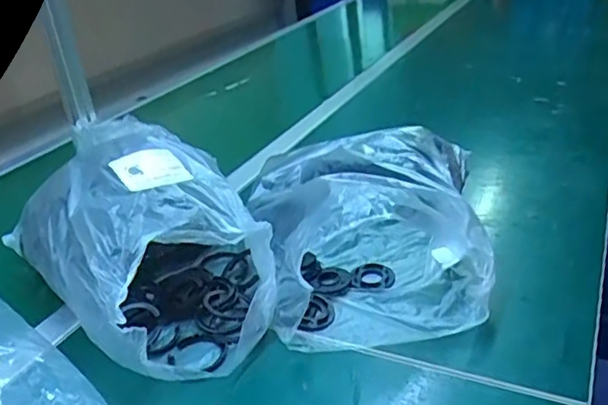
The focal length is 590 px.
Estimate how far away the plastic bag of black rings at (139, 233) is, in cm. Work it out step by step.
Endpoints: (74, 133), (260, 339)
Physical size: about 26.9 cm
Size in pixels = sqrt((260 - 74)^2 + (339 - 133)^2) = 278 px
Distance from the camera = focal length * physical size / size in pixels = 590 * 26.9 / 278 = 57.1 cm
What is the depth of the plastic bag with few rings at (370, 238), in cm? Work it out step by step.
Endpoints: (274, 313), (494, 265)
Physical size: about 23.7 cm
Size in pixels = sqrt((494 - 274)^2 + (313 - 265)^2) = 225 px
Distance from the camera = focal length * physical size / size in pixels = 590 * 23.7 / 225 = 62.1 cm
